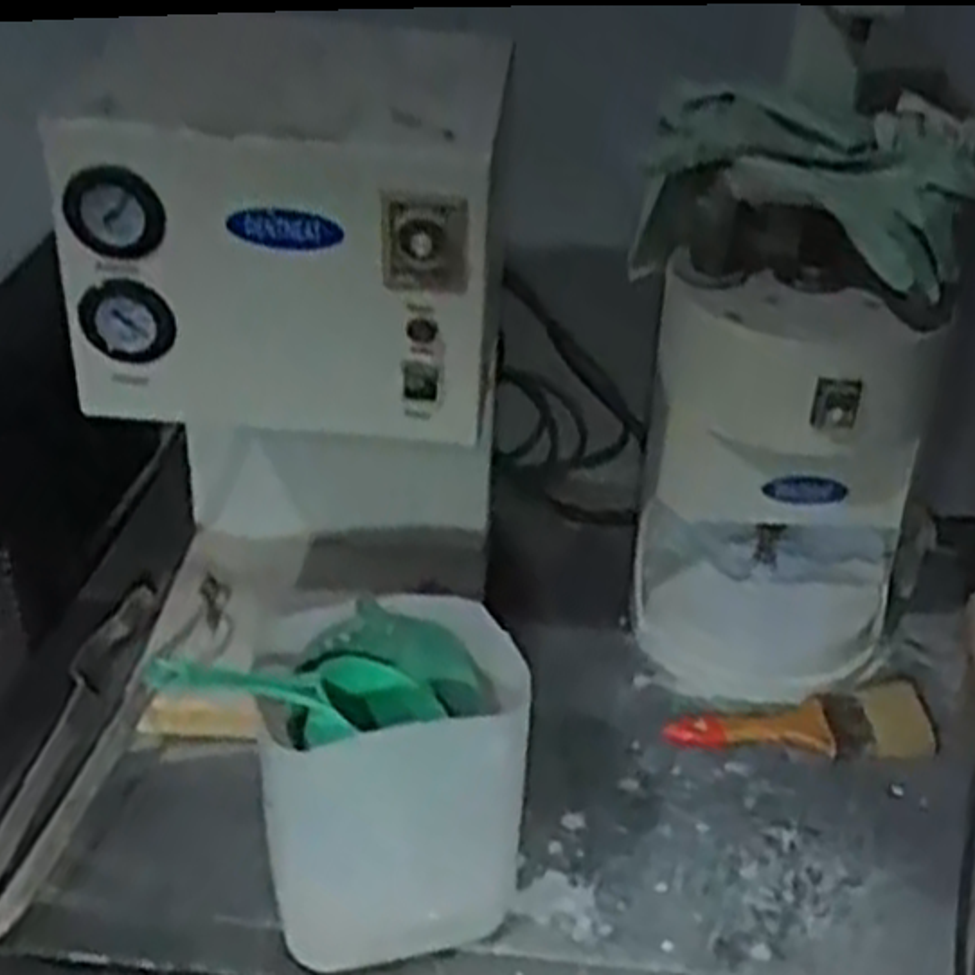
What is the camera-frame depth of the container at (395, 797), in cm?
83.0
